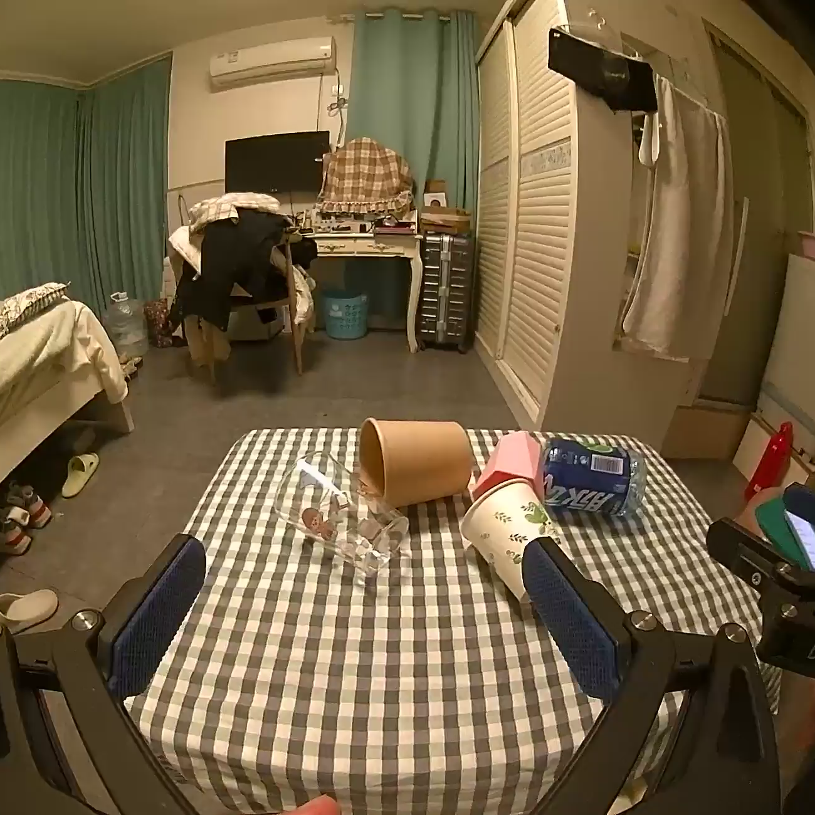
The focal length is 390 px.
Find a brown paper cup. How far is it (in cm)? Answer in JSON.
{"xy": [414, 462], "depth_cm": 32.4}
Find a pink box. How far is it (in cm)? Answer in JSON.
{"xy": [515, 456], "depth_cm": 34.0}
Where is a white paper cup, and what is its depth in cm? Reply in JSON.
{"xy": [508, 516], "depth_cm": 26.8}
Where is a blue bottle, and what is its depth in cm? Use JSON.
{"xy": [602, 479], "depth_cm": 31.3}
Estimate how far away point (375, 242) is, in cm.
197.4
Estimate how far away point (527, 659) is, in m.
0.22
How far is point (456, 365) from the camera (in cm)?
209.2
